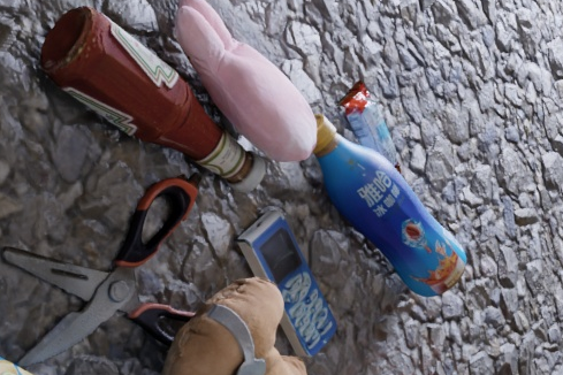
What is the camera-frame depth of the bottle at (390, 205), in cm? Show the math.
Edges: (315, 116), (455, 284)
True size parallel to the image plane ≈ 20.0 cm
Size in pixels = √((455 − 315)² + (284 − 116)²) = 219 px
Focal length ≈ 1060 px
Distance from the camera = focal length × true size ÷ size in pixels = 1060 × 20.0 ÷ 219 = 96.8 cm
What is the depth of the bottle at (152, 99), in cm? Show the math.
Edges: (51, 28), (261, 181)
True size parallel to the image plane ≈ 19.5 cm
Size in pixels = √((261 − 51)² + (181 − 28)²) = 260 px
Distance from the camera = focal length × true size ÷ size in pixels = 1060 × 19.5 ÷ 260 = 79.5 cm
